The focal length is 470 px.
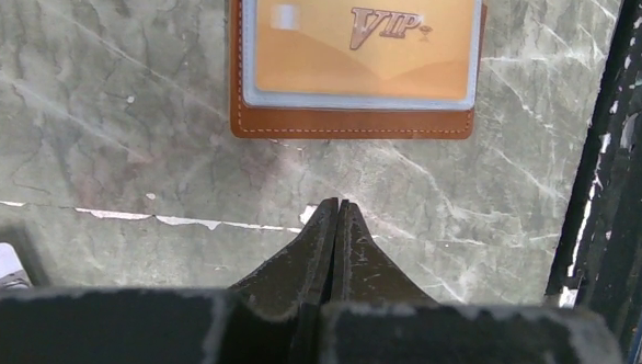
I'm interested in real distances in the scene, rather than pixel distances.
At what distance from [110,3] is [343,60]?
0.272ft

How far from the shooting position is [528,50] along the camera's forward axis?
204 mm

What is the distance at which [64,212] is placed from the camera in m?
0.18

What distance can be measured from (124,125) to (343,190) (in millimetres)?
88

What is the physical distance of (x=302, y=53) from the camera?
0.561ft

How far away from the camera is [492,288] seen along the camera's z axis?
0.23 metres

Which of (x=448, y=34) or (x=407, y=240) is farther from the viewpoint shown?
(x=407, y=240)

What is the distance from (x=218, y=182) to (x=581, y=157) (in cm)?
17.5

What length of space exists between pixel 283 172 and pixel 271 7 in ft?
0.21

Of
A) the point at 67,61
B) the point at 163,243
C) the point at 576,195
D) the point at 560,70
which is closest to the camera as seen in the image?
the point at 67,61

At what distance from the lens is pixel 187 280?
0.642 ft

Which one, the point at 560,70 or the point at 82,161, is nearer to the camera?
the point at 82,161

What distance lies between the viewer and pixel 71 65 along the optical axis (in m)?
0.17

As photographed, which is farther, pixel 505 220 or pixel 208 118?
pixel 505 220

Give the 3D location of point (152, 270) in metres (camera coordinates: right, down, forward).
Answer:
(-0.065, 0.034, 0.192)

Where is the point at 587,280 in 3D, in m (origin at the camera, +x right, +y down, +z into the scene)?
(0.143, 0.053, 0.244)

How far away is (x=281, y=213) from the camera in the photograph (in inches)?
7.78

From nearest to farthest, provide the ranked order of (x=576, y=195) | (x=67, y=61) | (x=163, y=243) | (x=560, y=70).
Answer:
(x=67, y=61)
(x=163, y=243)
(x=560, y=70)
(x=576, y=195)

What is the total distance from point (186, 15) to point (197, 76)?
0.02 meters

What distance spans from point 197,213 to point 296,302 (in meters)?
0.12

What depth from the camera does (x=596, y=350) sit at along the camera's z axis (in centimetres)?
3.1

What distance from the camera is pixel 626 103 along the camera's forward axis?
222mm

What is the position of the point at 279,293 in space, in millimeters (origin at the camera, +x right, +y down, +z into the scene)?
(-6, 18, 79)
